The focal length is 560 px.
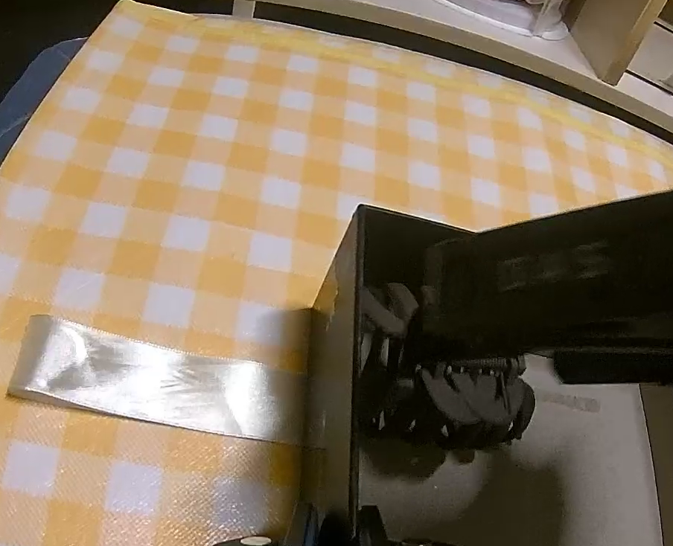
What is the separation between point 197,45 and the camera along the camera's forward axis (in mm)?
335

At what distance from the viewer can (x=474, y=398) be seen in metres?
0.20

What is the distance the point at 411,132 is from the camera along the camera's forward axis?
1.099 ft

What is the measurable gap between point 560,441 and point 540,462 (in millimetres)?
17

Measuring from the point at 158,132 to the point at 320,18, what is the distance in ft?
0.81

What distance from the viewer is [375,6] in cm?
45.3

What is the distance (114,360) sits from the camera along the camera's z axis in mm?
201

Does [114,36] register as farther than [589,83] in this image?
No

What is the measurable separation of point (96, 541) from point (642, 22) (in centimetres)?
54.6

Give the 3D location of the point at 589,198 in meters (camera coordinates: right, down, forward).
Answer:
(0.169, -0.057, 0.348)

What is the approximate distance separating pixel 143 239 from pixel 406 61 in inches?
9.38

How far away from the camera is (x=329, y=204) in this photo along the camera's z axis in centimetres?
28.5

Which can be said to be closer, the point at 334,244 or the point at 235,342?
the point at 235,342

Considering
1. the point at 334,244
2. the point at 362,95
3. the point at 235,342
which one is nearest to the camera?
the point at 235,342

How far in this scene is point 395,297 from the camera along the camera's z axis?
0.21 meters

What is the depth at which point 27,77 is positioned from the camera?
31.4 centimetres

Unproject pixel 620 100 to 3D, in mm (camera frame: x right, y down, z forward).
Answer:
(274, -183, 480)

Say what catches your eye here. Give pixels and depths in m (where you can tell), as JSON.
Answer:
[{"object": "yellow checked tablecloth", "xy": [266, 158], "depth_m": 0.291}, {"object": "black open box", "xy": [351, 322], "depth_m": 0.165}, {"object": "clip", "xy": [452, 396], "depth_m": 0.194}, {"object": "shiny clear strip", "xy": [161, 378]}]
